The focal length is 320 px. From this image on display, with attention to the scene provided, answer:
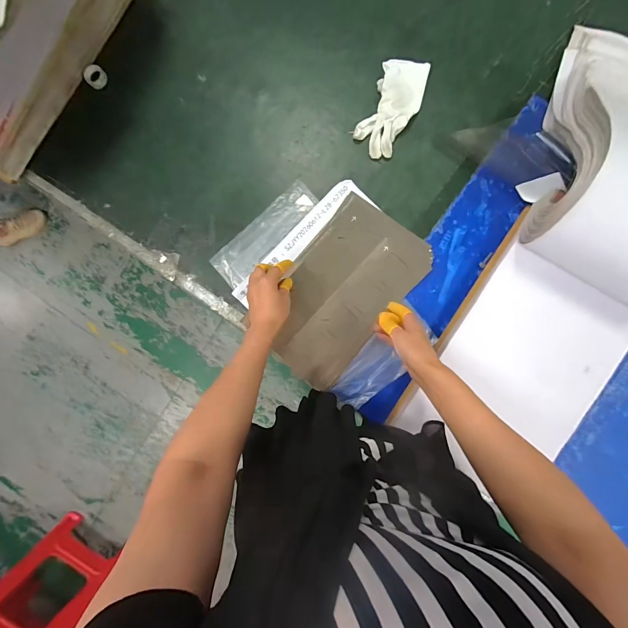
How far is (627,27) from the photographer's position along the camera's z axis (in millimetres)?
600

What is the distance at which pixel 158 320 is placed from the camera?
1.435 metres

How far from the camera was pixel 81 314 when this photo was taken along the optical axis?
153.8 cm

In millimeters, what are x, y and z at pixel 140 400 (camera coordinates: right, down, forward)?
(-775, 384, 1446)

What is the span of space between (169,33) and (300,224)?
442mm

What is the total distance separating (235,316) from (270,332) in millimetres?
158

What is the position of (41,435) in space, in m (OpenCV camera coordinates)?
(-1.174, 0.523, 1.395)

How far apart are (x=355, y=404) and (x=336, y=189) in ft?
1.279

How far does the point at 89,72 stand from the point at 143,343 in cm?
109.3

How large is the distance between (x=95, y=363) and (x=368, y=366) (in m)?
1.414

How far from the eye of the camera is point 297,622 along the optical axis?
16.7 cm

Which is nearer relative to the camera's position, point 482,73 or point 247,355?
point 247,355

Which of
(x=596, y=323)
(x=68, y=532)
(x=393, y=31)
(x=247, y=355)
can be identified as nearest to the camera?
(x=247, y=355)

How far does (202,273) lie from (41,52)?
0.421 meters

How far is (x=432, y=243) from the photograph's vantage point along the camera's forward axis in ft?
1.903

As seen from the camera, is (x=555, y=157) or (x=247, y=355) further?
(x=555, y=157)

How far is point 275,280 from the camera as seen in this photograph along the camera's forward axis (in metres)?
0.511

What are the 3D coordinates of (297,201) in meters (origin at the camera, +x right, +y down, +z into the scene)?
(-0.030, -0.206, 0.592)

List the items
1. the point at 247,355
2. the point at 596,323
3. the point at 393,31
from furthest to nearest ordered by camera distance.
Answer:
the point at 393,31 > the point at 596,323 > the point at 247,355

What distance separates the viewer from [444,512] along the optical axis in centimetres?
31.3

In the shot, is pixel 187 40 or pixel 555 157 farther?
pixel 187 40

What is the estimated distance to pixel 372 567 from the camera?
18.6 centimetres

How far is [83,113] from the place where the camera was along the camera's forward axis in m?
0.614
